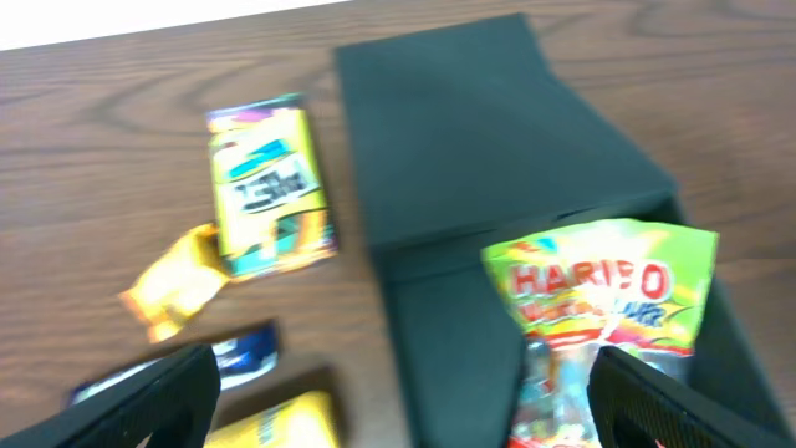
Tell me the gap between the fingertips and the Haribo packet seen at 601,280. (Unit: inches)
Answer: roughly 8.4 in
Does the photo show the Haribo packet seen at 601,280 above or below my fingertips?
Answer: above
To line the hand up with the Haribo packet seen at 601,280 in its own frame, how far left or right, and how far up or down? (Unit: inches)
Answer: 5.2 in right and 3.0 in down
